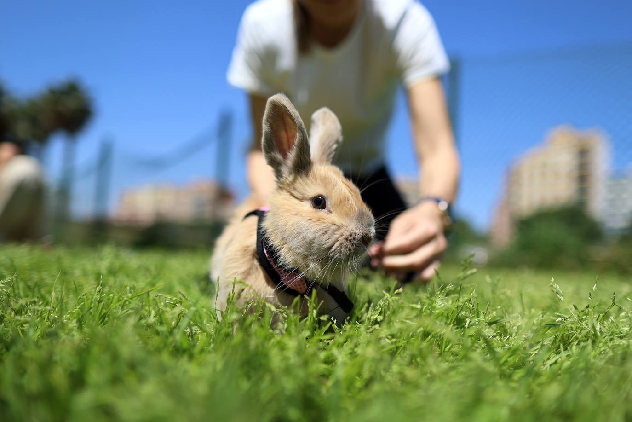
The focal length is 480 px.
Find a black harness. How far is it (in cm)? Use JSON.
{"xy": [277, 278], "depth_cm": 41.0}
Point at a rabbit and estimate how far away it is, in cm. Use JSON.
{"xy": [295, 221], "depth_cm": 41.3}
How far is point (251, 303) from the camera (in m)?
0.38
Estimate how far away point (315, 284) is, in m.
0.42
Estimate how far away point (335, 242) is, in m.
0.40
